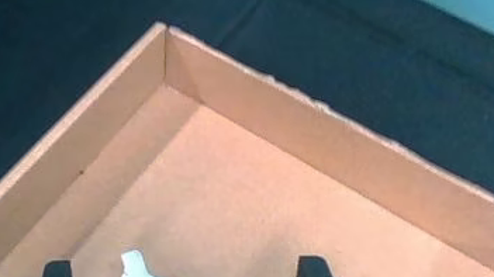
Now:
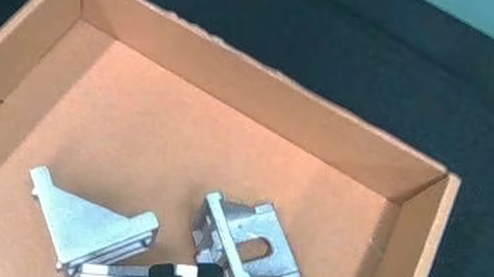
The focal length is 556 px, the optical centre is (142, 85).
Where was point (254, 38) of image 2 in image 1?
[352, 101]
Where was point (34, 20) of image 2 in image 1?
[119, 85]
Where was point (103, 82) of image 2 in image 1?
[190, 151]
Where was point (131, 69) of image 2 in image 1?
[220, 136]
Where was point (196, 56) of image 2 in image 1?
[294, 123]
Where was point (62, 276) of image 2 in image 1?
out of view
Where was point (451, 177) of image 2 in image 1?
out of view
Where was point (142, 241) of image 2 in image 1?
out of view
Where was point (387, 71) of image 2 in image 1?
out of view
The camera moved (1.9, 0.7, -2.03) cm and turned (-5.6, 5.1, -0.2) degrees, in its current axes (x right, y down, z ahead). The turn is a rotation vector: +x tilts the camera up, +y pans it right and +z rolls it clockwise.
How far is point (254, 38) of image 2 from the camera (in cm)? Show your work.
Match in image 1: (352, 101)
Lens distortion: small
Corrected for the turn = (352, 101) rotated by (5.6, -5.1, 0.2) degrees = (297, 48)
Disparity in x = 297 − 254 = 43 px
Pixels from centre = 297 − 142 = 155 px
Depth = (focal length × move right − pixels from centre × move ahead) / disparity = (556 × 1.9 − 155 × (-2.03)) / 43 = (1056.4 − (-314.65)) / 43 = 1371.05 / 43 = 31.9 cm
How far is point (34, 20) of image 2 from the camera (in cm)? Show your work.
Match in image 1: (119, 85)
Lens distortion: small
Corrected for the turn = (119, 85) rotated by (5.6, -5.1, 0.2) degrees = (69, 30)
Disparity in x = 69 − 34 = 35 px
Pixels from centre = 69 − 142 = -73 px
Depth = (focal length × move right − pixels from centre × move ahead) / disparity = (556 × 1.9 − (-73) × (-2.03)) / 35 = (1056.4 − 148.19) / 35 = 908.21 / 35 = 25.9 cm
